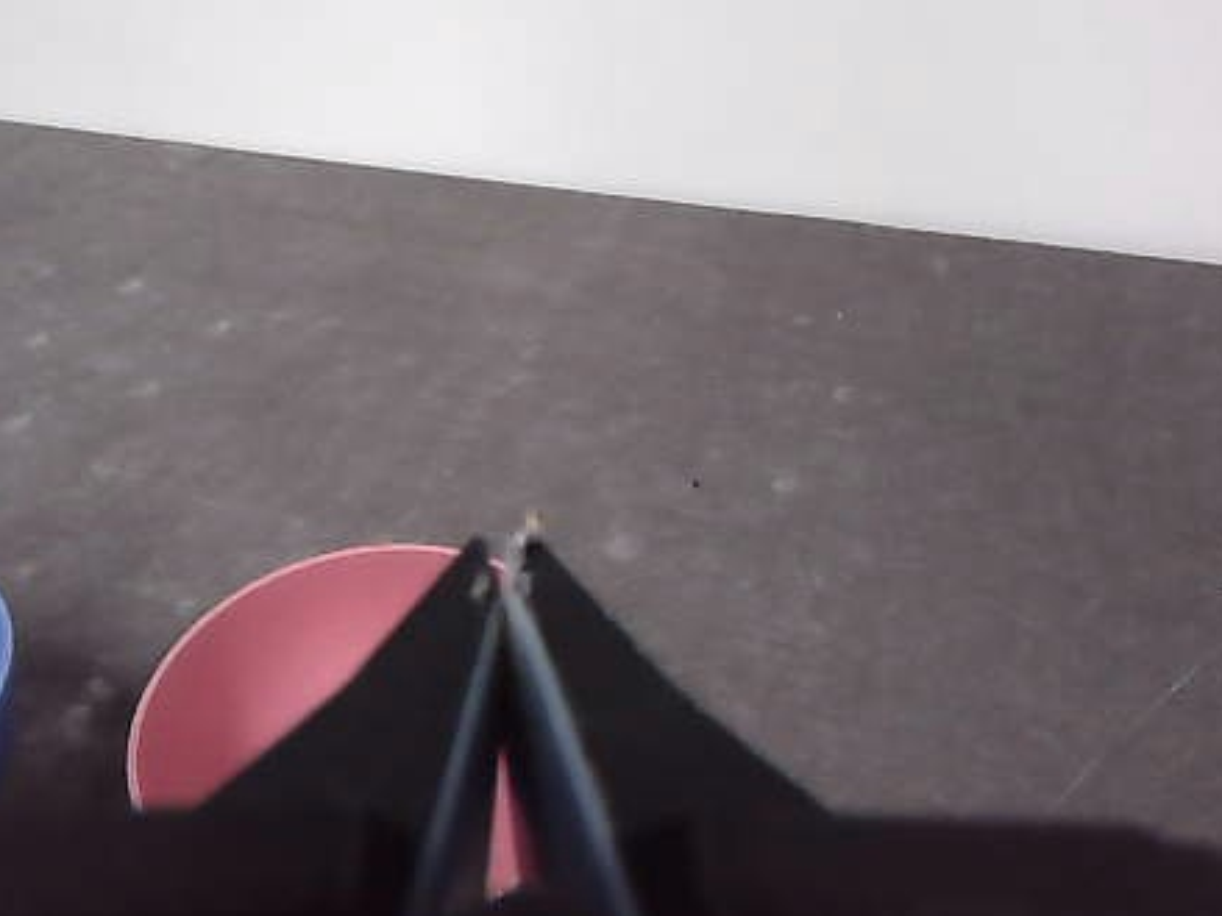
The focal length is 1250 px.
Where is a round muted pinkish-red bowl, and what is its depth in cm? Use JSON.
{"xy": [299, 630], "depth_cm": 44.1}
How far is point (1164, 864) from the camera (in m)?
0.056
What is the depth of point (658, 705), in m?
0.093
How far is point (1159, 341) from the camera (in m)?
0.672
